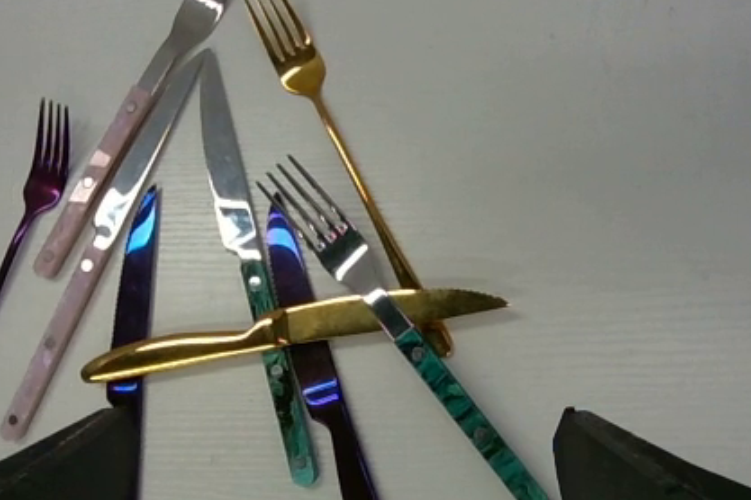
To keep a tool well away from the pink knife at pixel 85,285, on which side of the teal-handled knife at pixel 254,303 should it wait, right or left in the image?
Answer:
right
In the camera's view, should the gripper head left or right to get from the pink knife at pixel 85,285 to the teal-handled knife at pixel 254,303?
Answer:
right
